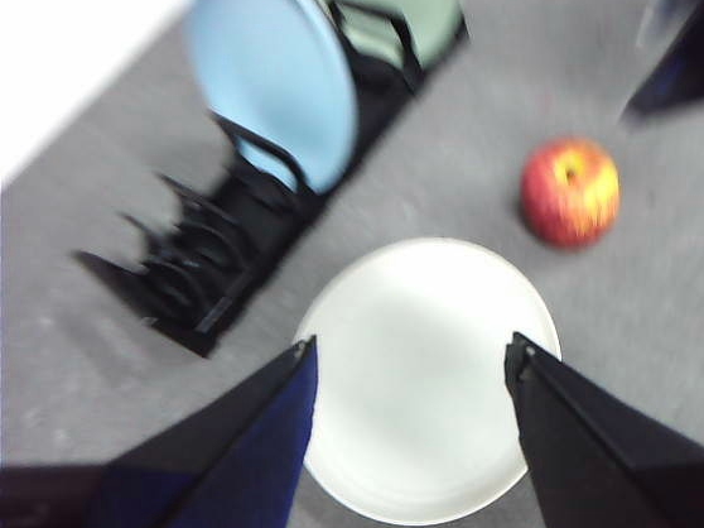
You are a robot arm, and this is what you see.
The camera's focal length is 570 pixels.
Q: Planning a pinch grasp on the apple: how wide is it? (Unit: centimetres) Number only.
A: 7.0
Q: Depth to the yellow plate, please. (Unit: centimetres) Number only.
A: 41.6
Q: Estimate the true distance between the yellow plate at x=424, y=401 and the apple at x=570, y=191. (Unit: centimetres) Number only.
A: 18.3
